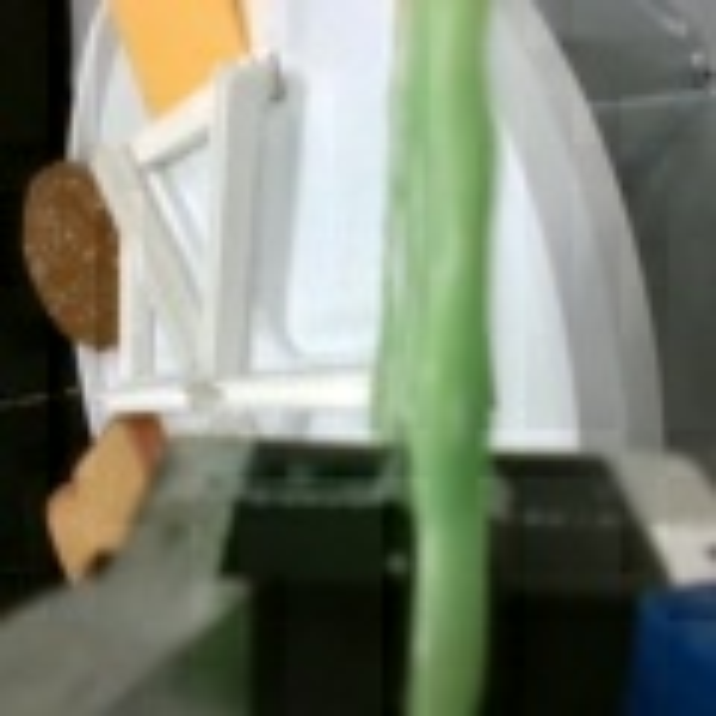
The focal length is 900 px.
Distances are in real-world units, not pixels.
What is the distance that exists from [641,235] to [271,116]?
0.106 metres

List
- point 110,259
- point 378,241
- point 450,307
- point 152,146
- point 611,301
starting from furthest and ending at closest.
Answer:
1. point 110,259
2. point 152,146
3. point 378,241
4. point 611,301
5. point 450,307

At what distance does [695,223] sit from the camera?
0.795 feet

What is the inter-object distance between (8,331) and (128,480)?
1.321 feet

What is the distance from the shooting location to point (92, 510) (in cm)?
35.8

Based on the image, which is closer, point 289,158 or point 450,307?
point 450,307

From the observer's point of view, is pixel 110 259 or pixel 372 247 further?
pixel 110 259

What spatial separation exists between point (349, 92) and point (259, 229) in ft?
0.159

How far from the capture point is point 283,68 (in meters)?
0.231

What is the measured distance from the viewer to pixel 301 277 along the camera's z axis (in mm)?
238

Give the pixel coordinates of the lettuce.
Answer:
[438,372]

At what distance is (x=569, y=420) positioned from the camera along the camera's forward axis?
164mm

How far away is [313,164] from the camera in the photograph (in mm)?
228

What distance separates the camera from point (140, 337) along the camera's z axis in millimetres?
329

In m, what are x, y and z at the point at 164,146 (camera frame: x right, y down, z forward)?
(-0.065, -0.070, 0.266)

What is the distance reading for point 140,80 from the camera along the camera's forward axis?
0.295 m

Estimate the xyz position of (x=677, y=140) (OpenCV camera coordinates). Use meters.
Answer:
(0.076, -0.064, 0.239)

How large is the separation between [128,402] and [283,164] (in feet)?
0.389
